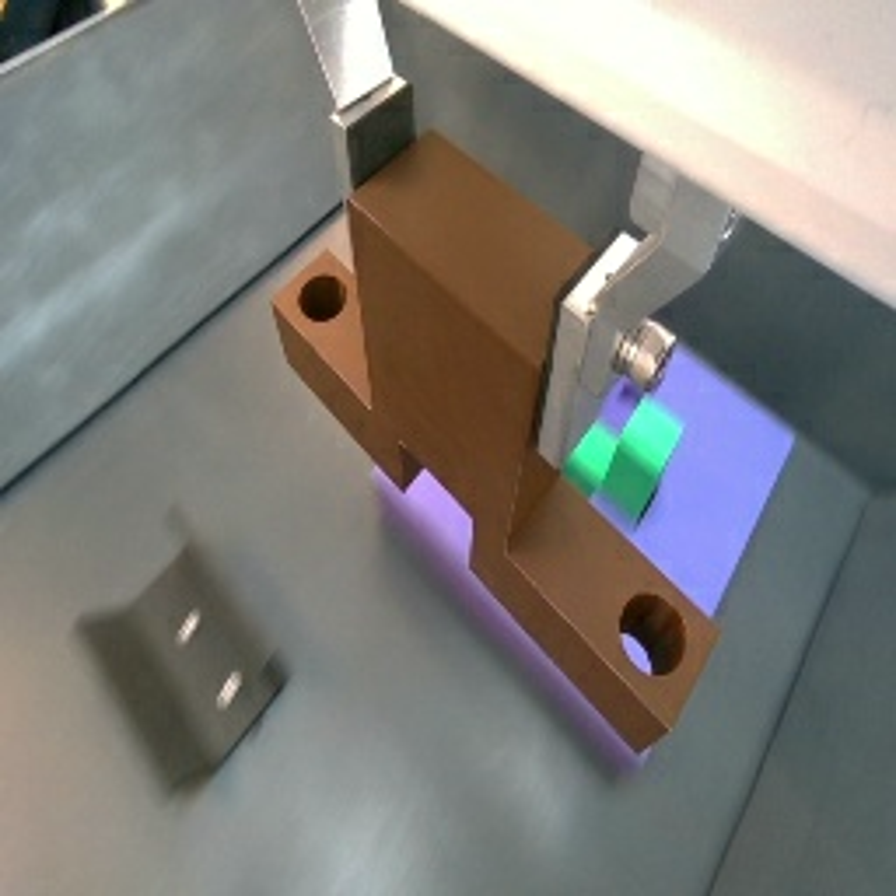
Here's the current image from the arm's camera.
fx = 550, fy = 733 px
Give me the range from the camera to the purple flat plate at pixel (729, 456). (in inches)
16.1

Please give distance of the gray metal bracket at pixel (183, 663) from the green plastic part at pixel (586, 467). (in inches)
12.2

